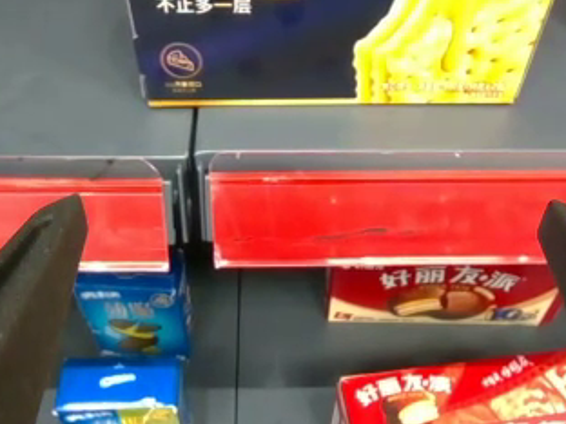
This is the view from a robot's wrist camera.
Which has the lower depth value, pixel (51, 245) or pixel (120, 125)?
pixel (51, 245)
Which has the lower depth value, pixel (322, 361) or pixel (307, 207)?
pixel (307, 207)
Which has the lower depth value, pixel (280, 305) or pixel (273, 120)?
pixel (273, 120)
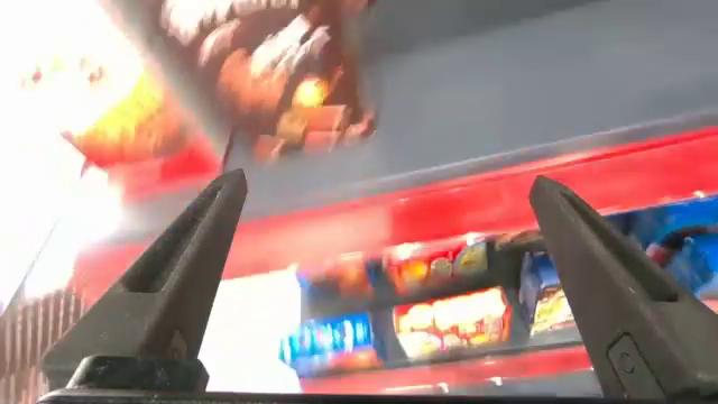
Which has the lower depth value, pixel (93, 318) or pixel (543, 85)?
pixel (93, 318)
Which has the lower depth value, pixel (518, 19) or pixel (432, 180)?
pixel (432, 180)
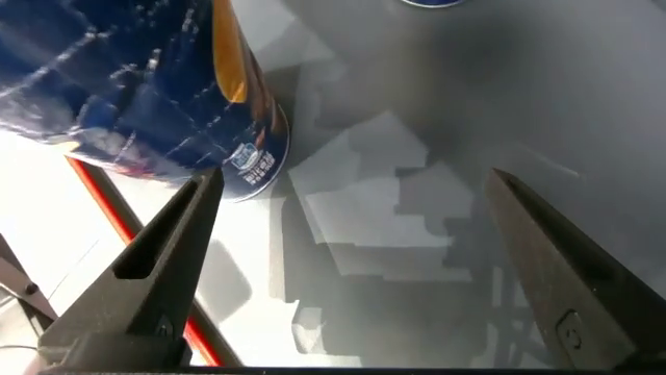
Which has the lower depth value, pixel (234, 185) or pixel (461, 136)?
pixel (234, 185)
